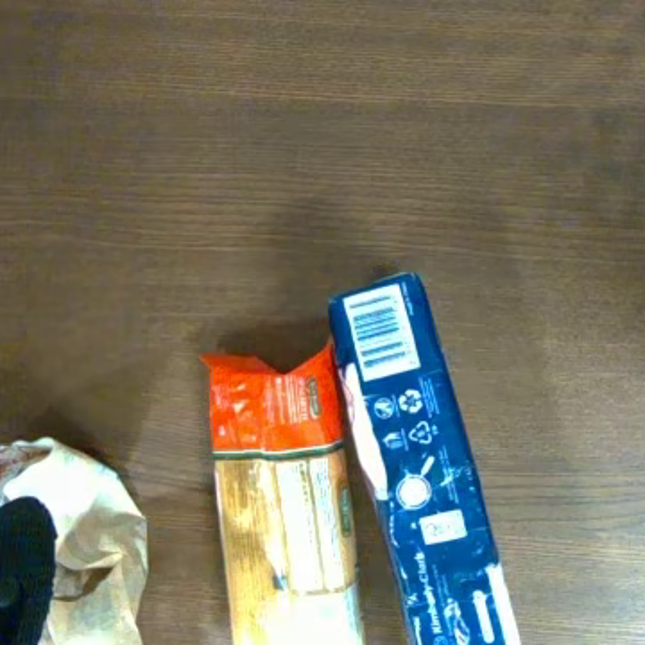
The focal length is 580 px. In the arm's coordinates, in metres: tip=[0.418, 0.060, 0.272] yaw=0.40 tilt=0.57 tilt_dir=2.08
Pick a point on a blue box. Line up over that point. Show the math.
Blue box: at (409, 432)
Going straight down, the gripper lands at: (398, 432)
Error right in the picture: about 0.005 m
Error up in the picture: about -0.001 m
Picture right, in the arm's axes = (cos(yaw), sin(yaw)) = (cos(0.40), sin(0.40)) = (0.921, 0.389)
Picture up, in the arm's axes = (-sin(yaw), cos(yaw)) = (-0.389, 0.921)
Move = error right * picture right + error up * picture up = 0.005 * (0.921, 0.389) + (-0.001) * (-0.389, 0.921) = (0.005, 0.001) m
Goal = tip + move = (0.418, 0.060) + (0.005, 0.001) = (0.423, 0.061) m
Length of the move = sqrt(0.005^2 + 0.001^2) = 0.005 m
Lined up already (within 0.02 m)? 0.005 < 0.02, so yes
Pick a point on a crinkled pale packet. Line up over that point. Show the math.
Crinkled pale packet: at (34, 468)
Going straight down, the gripper lands at: (398, 432)
Error right in the picture: about -0.206 m
Error up in the picture: about -0.025 m
Picture right, in the arm's axes = (cos(yaw), sin(yaw)) = (cos(0.40), sin(0.40)) = (0.921, 0.389)
Picture up, in the arm's axes = (-sin(yaw), cos(yaw)) = (-0.389, 0.921)
Move = error right * picture right + error up * picture up = -0.206 * (0.921, 0.389) + (-0.025) * (-0.389, 0.921) = (-0.180, -0.103) m
Goal = tip + move = (0.418, 0.060) + (-0.180, -0.103) = (0.238, -0.043) m
Length of the move = sqrt((-0.180)^2 + (-0.103)^2) = 0.207 m
Lined up already (within 0.02 m)? 0.207 >= 0.02, so no
